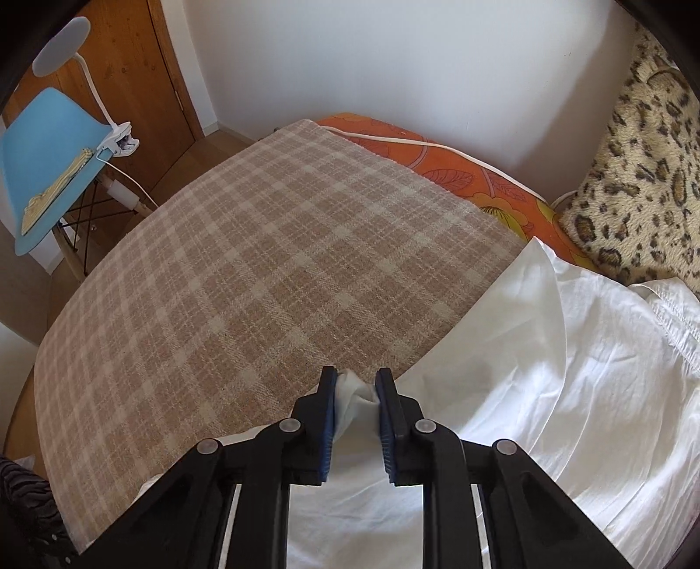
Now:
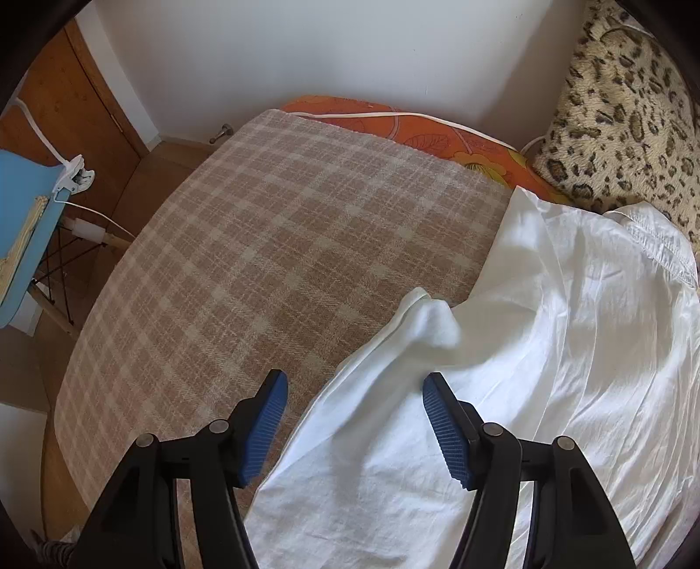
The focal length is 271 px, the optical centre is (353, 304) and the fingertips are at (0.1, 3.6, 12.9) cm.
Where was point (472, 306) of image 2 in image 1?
[430, 363]
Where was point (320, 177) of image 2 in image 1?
[324, 193]
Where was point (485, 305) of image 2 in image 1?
[447, 366]
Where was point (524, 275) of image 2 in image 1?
[508, 340]
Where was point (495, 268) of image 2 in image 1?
[476, 325]
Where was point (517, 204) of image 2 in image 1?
[526, 256]
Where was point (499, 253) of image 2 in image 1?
[485, 308]
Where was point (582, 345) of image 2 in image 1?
[562, 438]
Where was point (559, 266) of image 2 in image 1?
[565, 339]
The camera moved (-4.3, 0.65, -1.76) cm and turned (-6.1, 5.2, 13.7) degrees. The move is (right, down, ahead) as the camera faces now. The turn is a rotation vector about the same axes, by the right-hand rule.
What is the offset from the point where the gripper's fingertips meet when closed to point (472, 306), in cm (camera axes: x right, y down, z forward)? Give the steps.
Match in image 1: (430, 363)
Lens distortion: too large to triangulate
Estimated depth ≈ 15.2 cm
Right of the camera ≈ 7.2 cm
Down from the camera ≈ 0.1 cm
From the fingertips = (right, down, depth) - fingertips = (7.2, 0.1, 15.2) - (0.1, 3.6, 12.9) = (7.1, -3.5, 2.3) cm
Between the fingers? no
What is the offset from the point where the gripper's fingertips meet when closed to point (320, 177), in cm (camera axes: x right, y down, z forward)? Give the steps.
Match in image 1: (324, 193)
Lens distortion: small
With the camera's turn undone = (324, 193) rotated by (6.1, -5.2, -13.7) degrees = (266, 169)
Parallax in x = 266 - 320 = -54 px
Pixels from centre = 266 - 353 = -87 px
Depth = (focal length × move right - pixels from centre × move ahead) / parallax = (271 × (-4.3) - (-87) × (-1.76)) / (-54) = (-1165.3 - 153.12) / (-54) = -1318.42 / (-54) = 24.4 cm
Right of the camera ≈ -3.2 cm
Down from the camera ≈ -12.5 cm
From the fingertips = (right, down, depth) - fingertips = (-3.2, -12.5, 24.4) - (0.1, 3.6, 12.9) = (-3.3, -16.1, 11.5) cm
Between the fingers? no
